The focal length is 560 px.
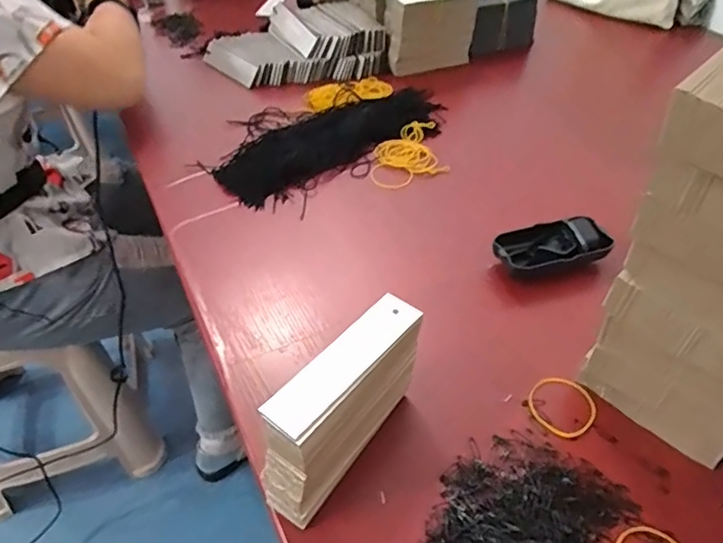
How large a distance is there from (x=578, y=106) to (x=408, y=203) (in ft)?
1.335

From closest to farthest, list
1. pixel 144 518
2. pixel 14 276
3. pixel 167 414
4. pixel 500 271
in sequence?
pixel 500 271, pixel 14 276, pixel 144 518, pixel 167 414

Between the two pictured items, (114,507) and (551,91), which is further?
(114,507)

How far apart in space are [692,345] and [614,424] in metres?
0.107

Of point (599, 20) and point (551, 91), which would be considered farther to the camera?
point (599, 20)

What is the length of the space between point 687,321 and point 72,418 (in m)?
1.362

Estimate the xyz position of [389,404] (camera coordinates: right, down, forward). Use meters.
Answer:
(0.020, 0.097, 0.407)

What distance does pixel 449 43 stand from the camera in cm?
82.2

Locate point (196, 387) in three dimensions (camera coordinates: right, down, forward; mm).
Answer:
(-317, 222, 1068)

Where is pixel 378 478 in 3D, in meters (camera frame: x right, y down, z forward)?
(0.012, 0.144, 0.387)

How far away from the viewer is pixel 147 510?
3.759ft

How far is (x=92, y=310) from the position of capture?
2.753 feet

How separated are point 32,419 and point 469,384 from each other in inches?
47.00

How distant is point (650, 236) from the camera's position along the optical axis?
12.91 inches

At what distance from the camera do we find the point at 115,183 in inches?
38.99

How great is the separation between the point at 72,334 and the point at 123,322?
76 millimetres

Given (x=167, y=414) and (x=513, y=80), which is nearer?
(x=513, y=80)

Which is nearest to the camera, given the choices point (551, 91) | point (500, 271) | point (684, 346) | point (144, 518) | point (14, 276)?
point (684, 346)

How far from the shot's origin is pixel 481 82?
847 millimetres

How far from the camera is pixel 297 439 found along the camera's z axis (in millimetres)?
320

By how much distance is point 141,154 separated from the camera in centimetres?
66.3

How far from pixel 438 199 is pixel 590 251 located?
0.589 feet

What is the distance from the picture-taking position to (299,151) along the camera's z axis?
2.143 feet
